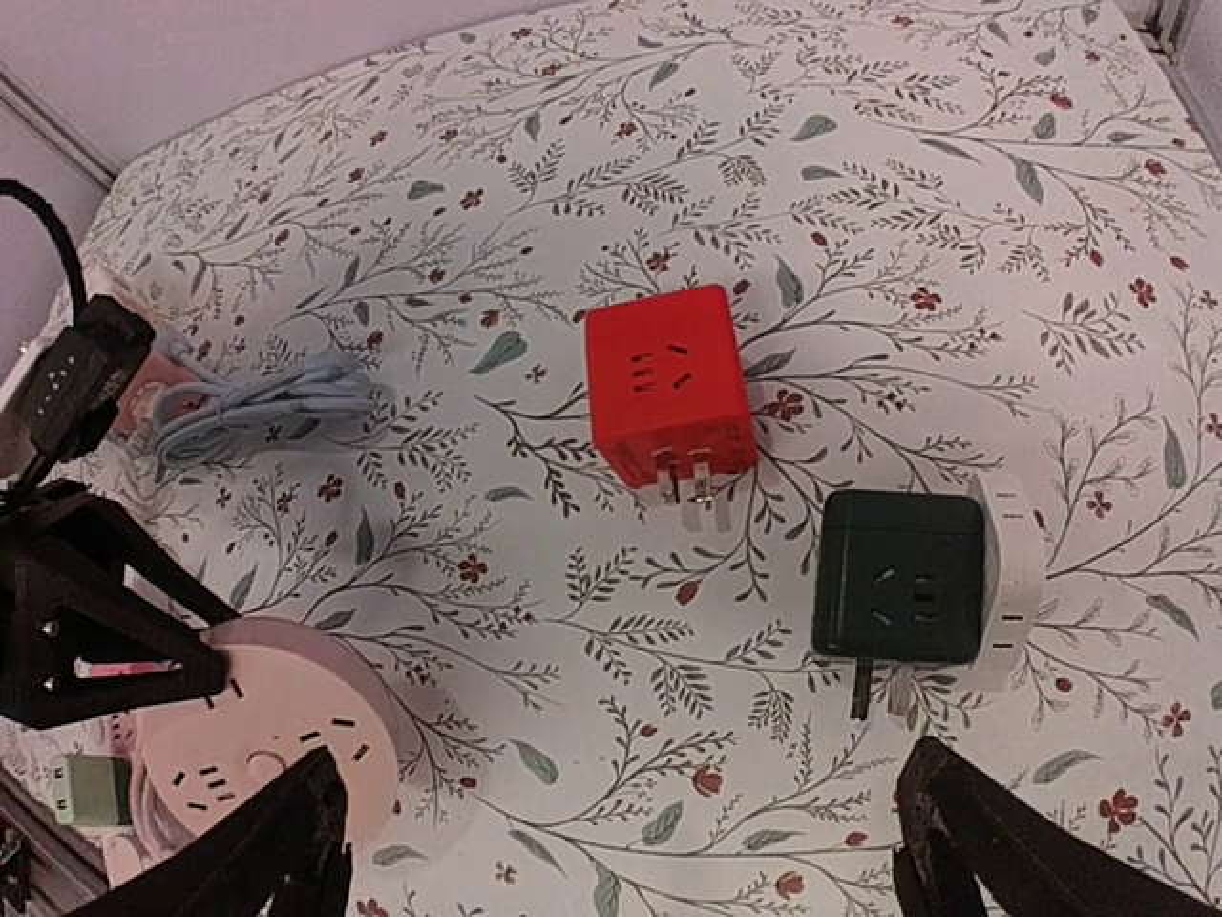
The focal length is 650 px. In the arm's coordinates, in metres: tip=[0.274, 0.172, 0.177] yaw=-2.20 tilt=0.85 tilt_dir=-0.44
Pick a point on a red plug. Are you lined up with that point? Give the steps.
Red plug: pixel (669, 386)
Going straight down, the gripper lands at: (708, 743)
Error right in the picture ≈ -0.003 m
Error up in the picture ≈ 0.128 m
Picture right, in the arm's axes = (cos(yaw), sin(yaw)) = (cos(-2.20), sin(-2.20)) = (-0.589, -0.808)
Picture up, in the arm's axes = (-sin(yaw), cos(yaw)) = (0.808, -0.589)
Move = error right × picture right + error up × picture up = -0.003 × (-0.589, -0.808) + 0.128 × (0.808, -0.589) = (0.105, -0.073) m
Target = tip + move = (0.274, 0.172) + (0.105, -0.073) = (0.379, 0.099) m
Distance to move = √(0.105² + (-0.073)²) = 0.128 m
Lined up (within 0.02 m)? 0.128 ≥ 0.02, so no
